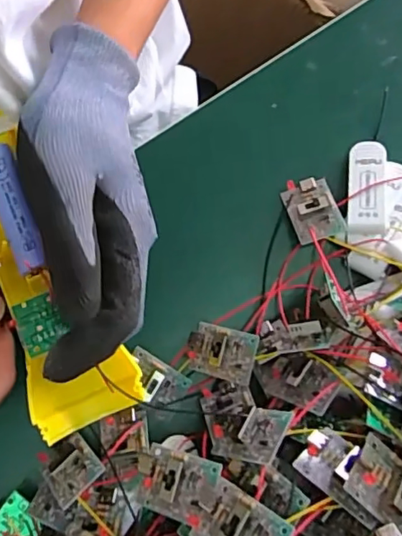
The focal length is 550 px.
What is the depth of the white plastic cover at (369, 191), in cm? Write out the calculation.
Endpoints: (367, 141), (366, 237)
Physical span: about 5.5 cm
Apparent span = sqrt((367 - 366)^2 + (237 - 141)^2) = 96 px
Depth = focal length * physical span / apparent span = 550 * 5.5 / 96 = 31.5 cm
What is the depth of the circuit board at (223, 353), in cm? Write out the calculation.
Endpoints: (187, 345), (254, 362)
Physical span: about 3.7 cm
Apparent span = sqrt((254 - 187)^2 + (362 - 345)^2) = 69 px
Depth = focal length * physical span / apparent span = 550 * 3.7 / 69 = 29.5 cm
